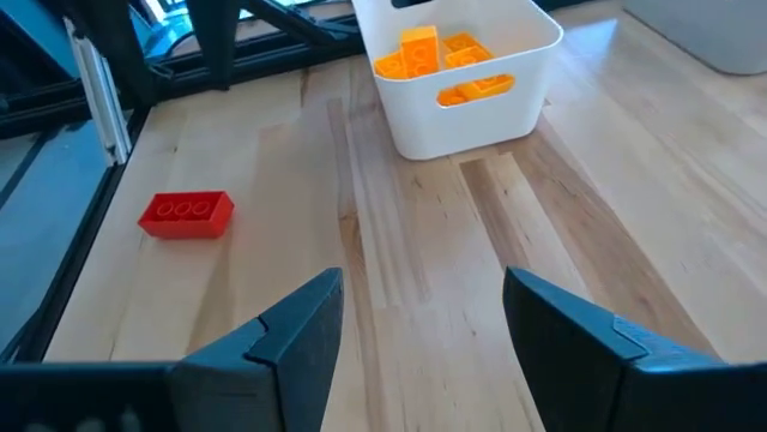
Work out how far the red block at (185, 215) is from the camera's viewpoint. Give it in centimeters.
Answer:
It's roughly 30.0cm from the lens.
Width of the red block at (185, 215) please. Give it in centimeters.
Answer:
Approximately 3.7cm.
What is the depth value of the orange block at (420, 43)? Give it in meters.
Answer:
About 0.334m.
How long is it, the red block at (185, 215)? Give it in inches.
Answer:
That's around 2.7in.
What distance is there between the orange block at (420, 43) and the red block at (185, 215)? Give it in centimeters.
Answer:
Just about 23.9cm.
